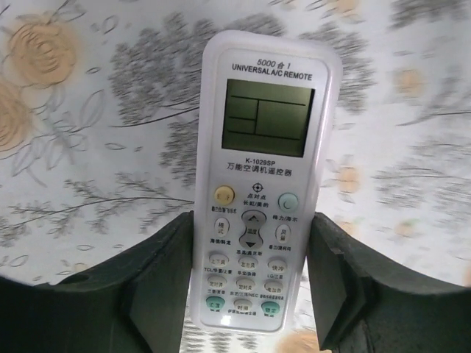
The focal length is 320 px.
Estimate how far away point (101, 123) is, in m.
0.157
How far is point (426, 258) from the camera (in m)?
0.214
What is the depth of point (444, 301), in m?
0.044
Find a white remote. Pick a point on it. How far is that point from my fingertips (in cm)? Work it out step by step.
Where the fingertips would meet: pixel (254, 219), depth ≈ 14.9 cm
White remote: pixel (271, 76), depth ≈ 10.7 cm
Ahead = object depth − fingertip depth = 10.7 − 14.9 = -4.2 cm
Right of the fingertips ≈ 0.7 cm
Down from the fingertips ≈ -5.4 cm
Straight-line distance = √(ahead² + right² + down²) = √((-4.2)² + 0.7² + (-5.4)²) = 6.9 cm
